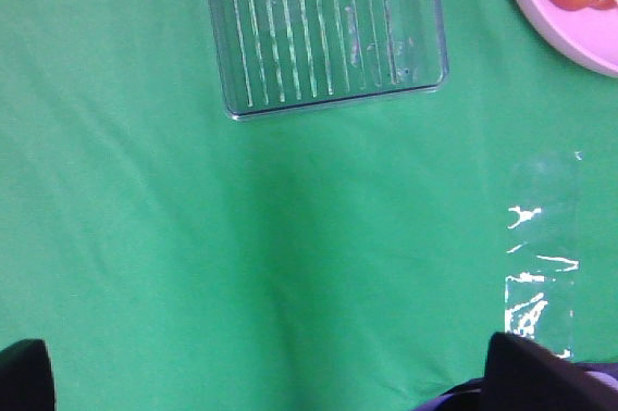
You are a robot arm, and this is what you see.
<question>How far forward must the end effector still travel before its fingertips draw even with the empty tray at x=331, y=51 in inches? No need to be exact.</question>
<answer>Something like 11 inches.</answer>
<question>Is the pointing axis of your fingers within 2 inches of the empty tray? (yes/no)</question>
<answer>No</answer>
